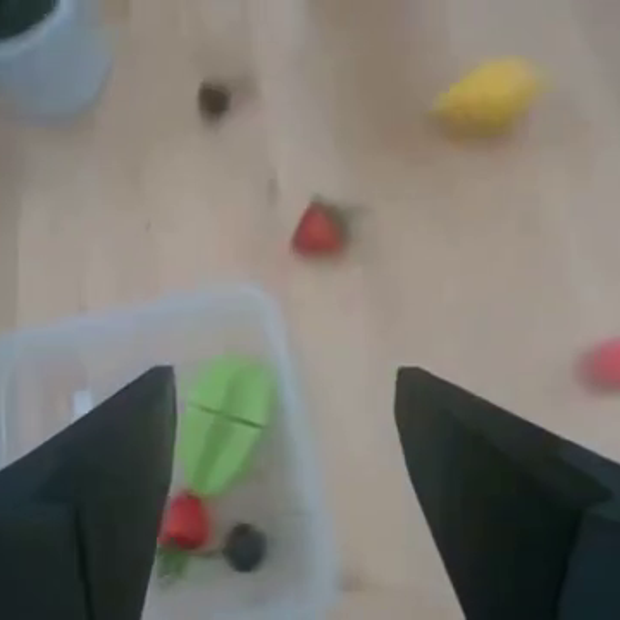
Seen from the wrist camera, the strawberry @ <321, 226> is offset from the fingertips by 4.2 cm to the right.
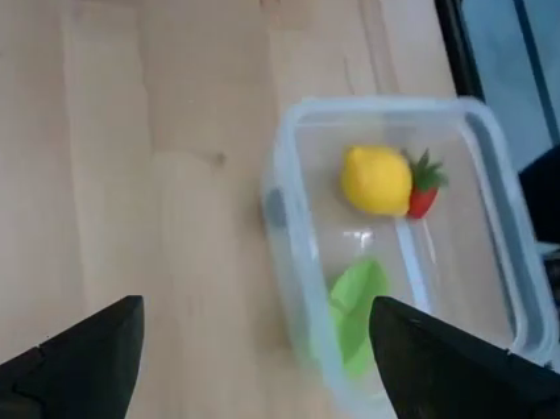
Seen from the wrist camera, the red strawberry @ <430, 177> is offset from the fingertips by 13.6 cm to the right.
